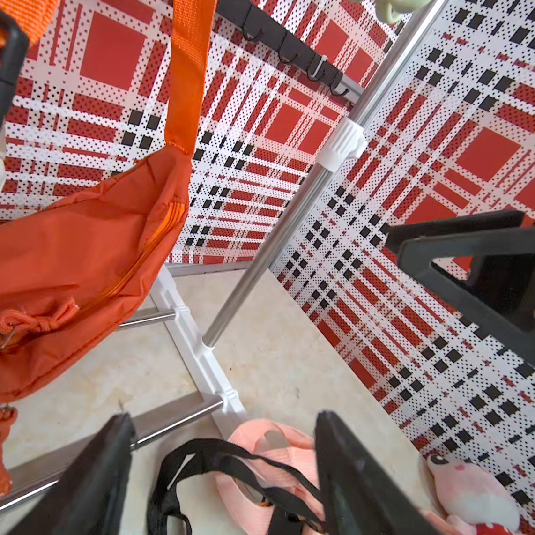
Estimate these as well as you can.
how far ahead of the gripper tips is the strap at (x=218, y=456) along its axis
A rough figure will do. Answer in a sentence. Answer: Projected onto the approach axis, the distance from the fingertips to the strap at (x=218, y=456) comes to 15 centimeters.
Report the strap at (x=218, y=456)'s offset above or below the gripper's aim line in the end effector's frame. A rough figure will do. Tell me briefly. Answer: Move the gripper 26 centimeters down.
